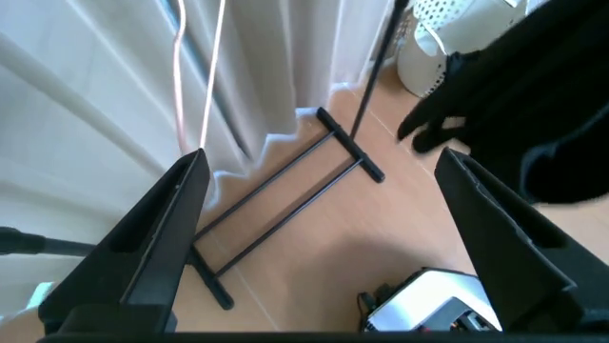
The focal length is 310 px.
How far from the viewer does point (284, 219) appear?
1.21 m

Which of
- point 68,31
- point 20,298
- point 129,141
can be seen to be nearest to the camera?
point 68,31

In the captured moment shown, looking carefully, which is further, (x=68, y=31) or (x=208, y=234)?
(x=208, y=234)

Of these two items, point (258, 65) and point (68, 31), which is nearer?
point (68, 31)

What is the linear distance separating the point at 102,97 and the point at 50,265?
758 mm

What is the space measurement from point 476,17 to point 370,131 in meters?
0.64

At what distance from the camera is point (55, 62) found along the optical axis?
46.7 centimetres

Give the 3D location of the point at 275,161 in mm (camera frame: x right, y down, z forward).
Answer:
(-109, -39, 1297)

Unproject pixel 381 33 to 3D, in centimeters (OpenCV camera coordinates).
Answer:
(31.4, -54.1, 122.3)

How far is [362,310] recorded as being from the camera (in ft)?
3.08

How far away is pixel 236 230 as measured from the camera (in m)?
1.21

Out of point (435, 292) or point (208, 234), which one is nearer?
point (435, 292)

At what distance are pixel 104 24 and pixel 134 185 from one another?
0.51 metres

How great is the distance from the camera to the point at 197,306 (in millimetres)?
1125

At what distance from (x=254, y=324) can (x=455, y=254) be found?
2.587 feet

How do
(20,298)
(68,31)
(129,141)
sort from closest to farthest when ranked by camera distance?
(68,31) < (129,141) < (20,298)

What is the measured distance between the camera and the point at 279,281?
1.15 m

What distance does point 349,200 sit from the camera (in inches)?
48.88

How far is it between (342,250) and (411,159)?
474 millimetres

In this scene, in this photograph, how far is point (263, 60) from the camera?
2.752 ft

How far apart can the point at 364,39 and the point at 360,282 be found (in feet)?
2.90

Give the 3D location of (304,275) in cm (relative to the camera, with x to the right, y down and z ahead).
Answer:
(0.9, 39.0, 115.5)

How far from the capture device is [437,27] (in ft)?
4.56
